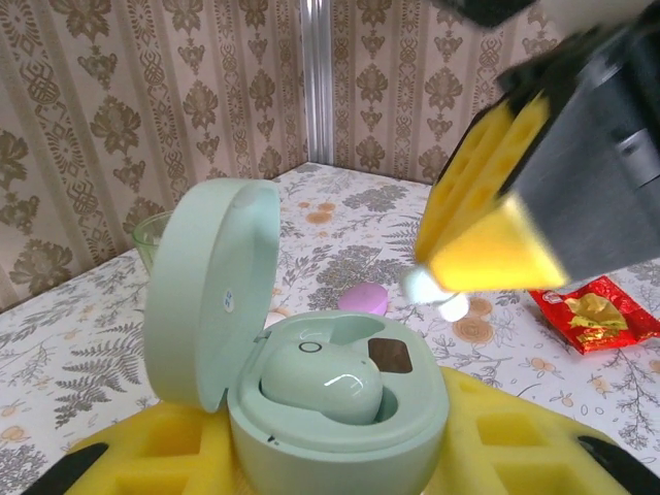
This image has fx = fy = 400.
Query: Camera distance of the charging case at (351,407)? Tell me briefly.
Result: The distance between the lens and the charging case at (351,407) is 63 mm.
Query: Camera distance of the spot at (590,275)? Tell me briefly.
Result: The distance between the lens and the spot at (590,275) is 118 mm.
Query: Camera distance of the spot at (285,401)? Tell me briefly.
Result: The distance between the lens and the spot at (285,401) is 64 mm.
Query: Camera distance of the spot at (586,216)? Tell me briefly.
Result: The distance between the lens and the spot at (586,216) is 113 mm.
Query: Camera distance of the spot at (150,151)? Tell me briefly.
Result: The distance between the lens and the spot at (150,151) is 563 mm.
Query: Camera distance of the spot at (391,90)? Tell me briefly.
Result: The distance between the lens and the spot at (391,90) is 755 mm.
